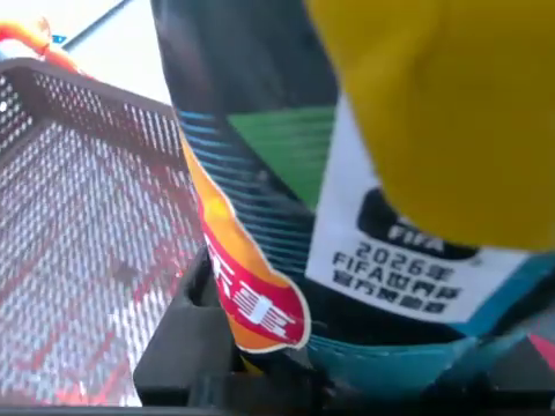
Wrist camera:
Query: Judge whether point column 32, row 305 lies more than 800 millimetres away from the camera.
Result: no
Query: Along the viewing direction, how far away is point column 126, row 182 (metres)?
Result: 0.435 metres
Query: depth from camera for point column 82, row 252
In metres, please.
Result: 0.401 metres
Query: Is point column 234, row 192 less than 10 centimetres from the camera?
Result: yes
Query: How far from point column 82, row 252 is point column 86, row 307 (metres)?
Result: 0.060 metres
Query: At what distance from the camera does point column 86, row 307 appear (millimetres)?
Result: 375 millimetres
